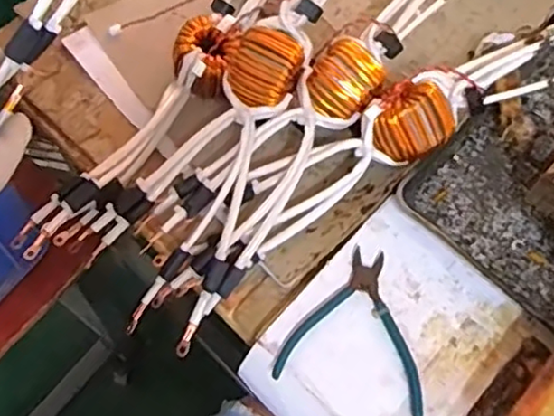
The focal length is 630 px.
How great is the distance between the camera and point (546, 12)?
67.9 centimetres

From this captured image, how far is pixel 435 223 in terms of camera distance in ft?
2.02

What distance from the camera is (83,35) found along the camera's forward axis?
0.72 metres

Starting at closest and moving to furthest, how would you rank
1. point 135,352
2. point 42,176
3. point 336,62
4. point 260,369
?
point 260,369 < point 336,62 < point 42,176 < point 135,352

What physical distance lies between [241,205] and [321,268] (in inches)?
3.85

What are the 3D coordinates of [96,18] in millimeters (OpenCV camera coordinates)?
(-220, -230, 740)

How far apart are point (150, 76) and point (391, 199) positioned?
1.040ft

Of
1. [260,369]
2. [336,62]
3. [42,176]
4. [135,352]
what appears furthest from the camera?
[135,352]

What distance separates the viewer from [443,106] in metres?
0.60

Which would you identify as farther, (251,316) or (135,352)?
(135,352)

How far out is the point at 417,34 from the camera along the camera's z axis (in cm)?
75.3

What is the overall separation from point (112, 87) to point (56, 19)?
24.5cm

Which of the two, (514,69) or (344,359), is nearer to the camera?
(344,359)

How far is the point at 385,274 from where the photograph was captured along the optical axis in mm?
594

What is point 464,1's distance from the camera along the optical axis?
29.49 inches

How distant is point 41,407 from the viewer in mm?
1082

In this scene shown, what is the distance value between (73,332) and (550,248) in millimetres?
940

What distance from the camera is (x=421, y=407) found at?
54.2 cm

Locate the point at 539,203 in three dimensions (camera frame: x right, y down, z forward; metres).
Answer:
(0.244, -0.004, 0.599)

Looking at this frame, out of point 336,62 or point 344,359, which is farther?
point 336,62

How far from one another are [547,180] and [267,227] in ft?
0.84

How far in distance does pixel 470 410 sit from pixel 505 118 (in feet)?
0.92

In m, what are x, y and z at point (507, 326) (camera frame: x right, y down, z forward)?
(0.207, 0.107, 0.585)
